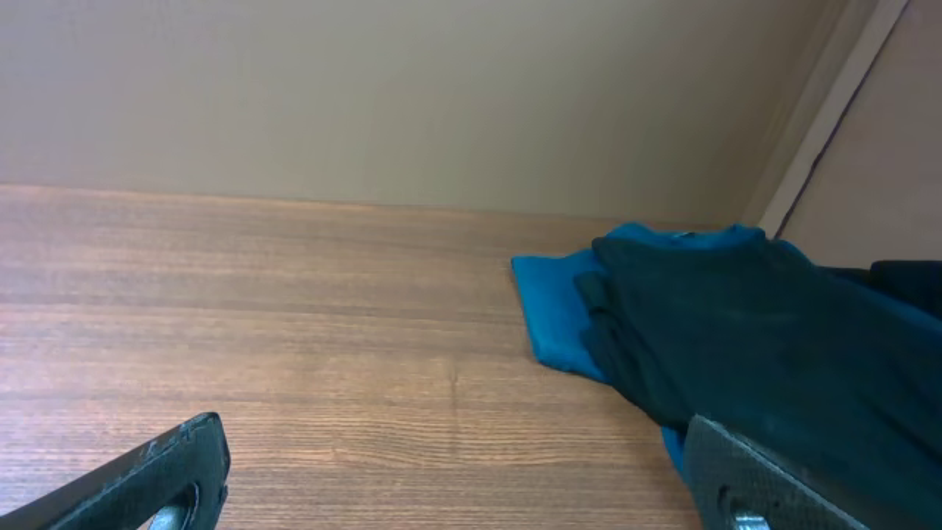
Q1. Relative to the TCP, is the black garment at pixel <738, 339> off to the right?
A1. yes

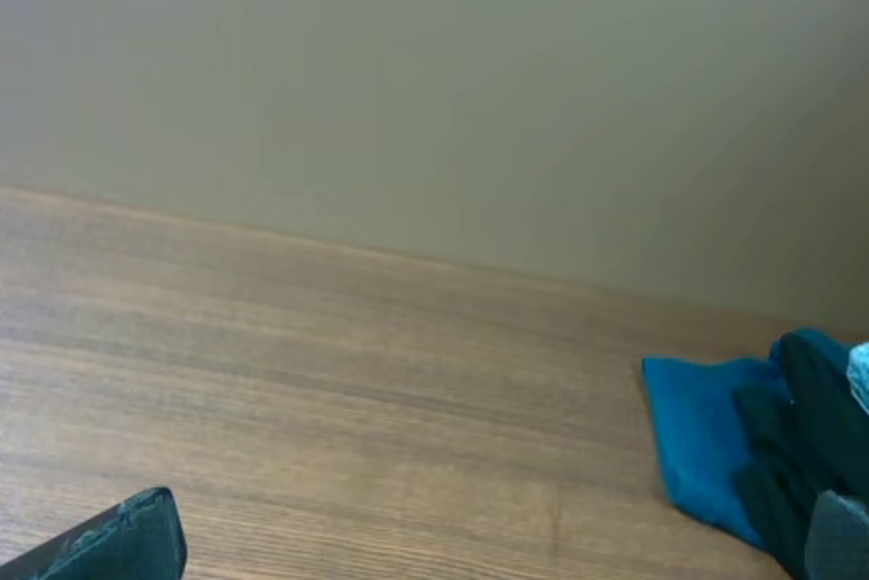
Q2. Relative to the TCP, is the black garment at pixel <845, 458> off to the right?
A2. yes

